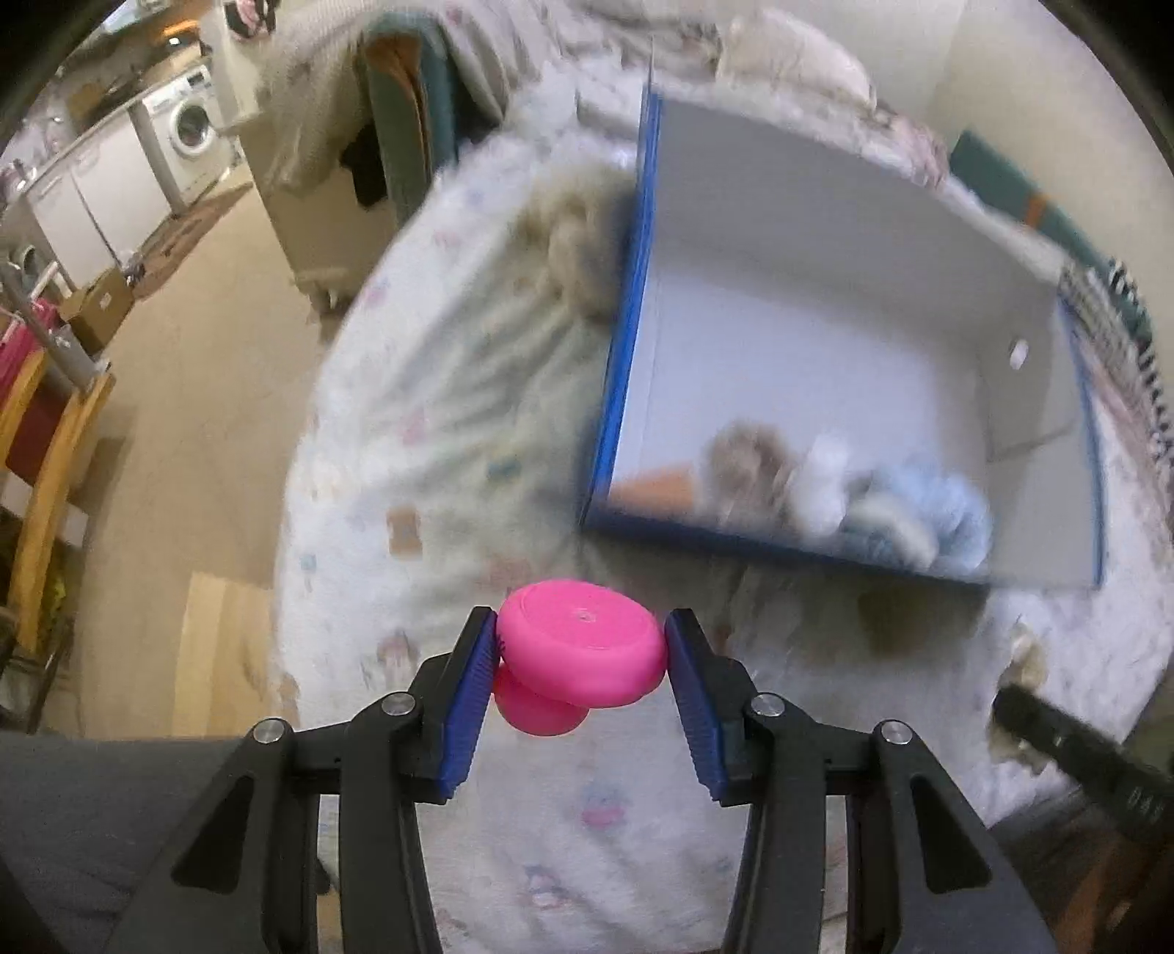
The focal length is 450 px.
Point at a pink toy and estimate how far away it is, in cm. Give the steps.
Location: (580, 647)
Opposite edges: (501, 657), (666, 657)
Span in the image = 666 - 501 = 165 px
True span ≈ 4.1 cm
Distance = focal length · true span / span in the image = 450 · 4.1 / 165 = 11.2 cm
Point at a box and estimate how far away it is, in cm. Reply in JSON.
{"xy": [805, 293], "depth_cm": 28.1}
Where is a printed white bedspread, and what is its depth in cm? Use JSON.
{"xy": [446, 445], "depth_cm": 25.3}
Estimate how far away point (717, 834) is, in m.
0.173
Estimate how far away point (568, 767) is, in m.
0.187
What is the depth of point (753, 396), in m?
0.265
